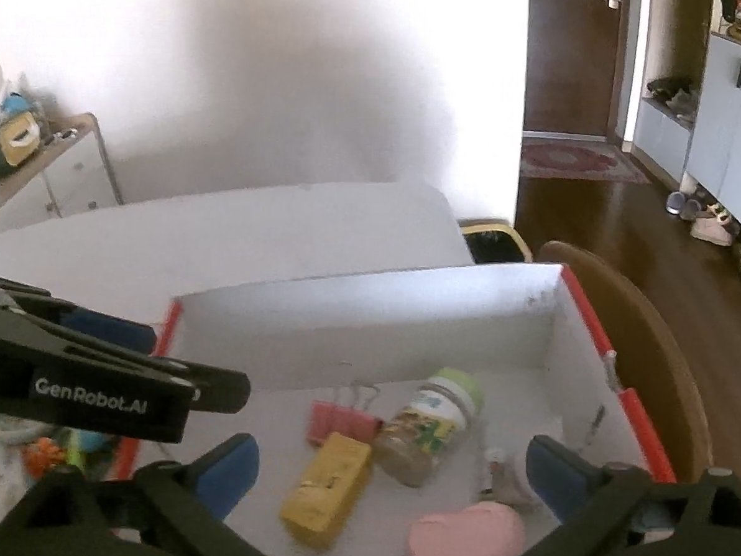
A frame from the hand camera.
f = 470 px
Which side of the wooden chair at pixel column 647, row 344, right or left in the camera view, faces away from the green-lidded jar at pixel column 429, row 431? -> right
If the arms must not cross, with one working from the image's left and the other from its right, which object goes to the right arm, the wooden chair at pixel column 647, row 344 or the pink binder clip at pixel column 339, row 421? -> the wooden chair
After a quarter turn clockwise of the image, which of the green-lidded jar at pixel column 429, row 431 or the wooden chair at pixel column 647, row 344 lies closer to the left edge? -> the green-lidded jar
Sorting the small white bottle at pixel column 494, row 458 and the pink binder clip at pixel column 339, row 421 by pixel x in descending order, which comes first, the pink binder clip at pixel column 339, row 421 or the small white bottle at pixel column 494, row 458? -> the small white bottle
